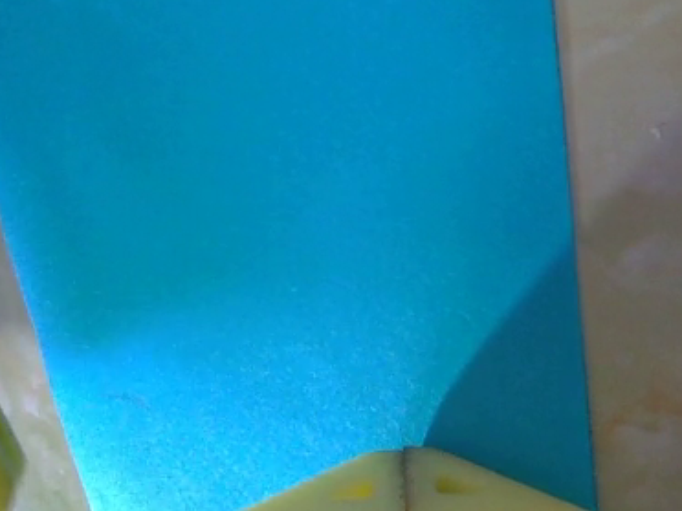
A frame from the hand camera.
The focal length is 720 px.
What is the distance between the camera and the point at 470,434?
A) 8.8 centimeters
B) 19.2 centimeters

A) 8.8 centimeters

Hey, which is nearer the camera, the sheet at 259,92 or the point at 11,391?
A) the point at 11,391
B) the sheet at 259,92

B) the sheet at 259,92

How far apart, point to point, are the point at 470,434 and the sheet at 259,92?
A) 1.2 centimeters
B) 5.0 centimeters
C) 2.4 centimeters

B) 5.0 centimeters

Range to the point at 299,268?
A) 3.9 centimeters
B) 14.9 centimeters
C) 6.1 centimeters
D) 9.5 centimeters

D) 9.5 centimeters

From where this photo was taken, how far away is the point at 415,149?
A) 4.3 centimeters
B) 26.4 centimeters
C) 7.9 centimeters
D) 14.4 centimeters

C) 7.9 centimeters

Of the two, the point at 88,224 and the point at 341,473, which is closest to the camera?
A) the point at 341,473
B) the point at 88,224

A) the point at 341,473

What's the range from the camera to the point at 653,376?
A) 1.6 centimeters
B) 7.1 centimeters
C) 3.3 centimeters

B) 7.1 centimeters

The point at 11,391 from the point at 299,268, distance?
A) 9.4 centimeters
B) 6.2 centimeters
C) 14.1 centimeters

A) 9.4 centimeters

